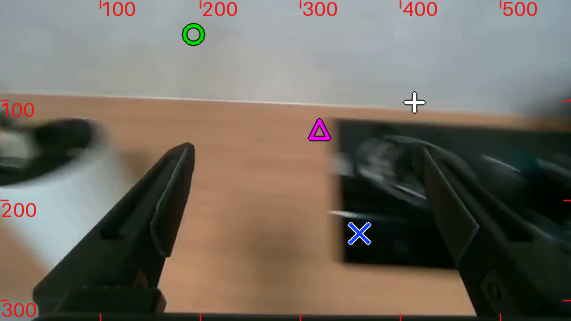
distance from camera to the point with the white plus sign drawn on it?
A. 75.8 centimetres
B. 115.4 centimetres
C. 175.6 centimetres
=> A
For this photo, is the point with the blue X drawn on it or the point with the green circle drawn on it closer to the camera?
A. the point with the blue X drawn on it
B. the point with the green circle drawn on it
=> A
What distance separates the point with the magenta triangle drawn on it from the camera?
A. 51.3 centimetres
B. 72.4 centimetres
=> B
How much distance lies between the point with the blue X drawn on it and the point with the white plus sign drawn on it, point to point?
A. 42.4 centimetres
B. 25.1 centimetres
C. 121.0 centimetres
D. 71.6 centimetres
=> A
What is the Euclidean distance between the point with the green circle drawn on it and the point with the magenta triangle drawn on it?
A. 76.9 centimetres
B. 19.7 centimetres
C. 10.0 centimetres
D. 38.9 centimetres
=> D
